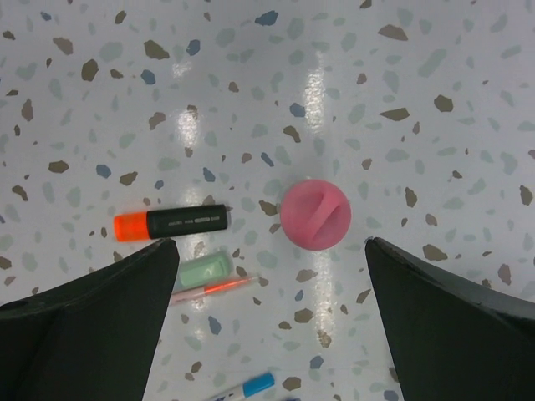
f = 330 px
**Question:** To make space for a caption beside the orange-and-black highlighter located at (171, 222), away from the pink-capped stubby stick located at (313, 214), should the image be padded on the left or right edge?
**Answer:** Left.

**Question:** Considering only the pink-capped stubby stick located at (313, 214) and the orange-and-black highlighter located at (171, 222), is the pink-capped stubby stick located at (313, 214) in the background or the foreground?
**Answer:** The foreground.

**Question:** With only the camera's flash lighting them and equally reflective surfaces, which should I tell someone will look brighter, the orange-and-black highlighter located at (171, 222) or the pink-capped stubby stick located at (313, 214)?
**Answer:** The pink-capped stubby stick.

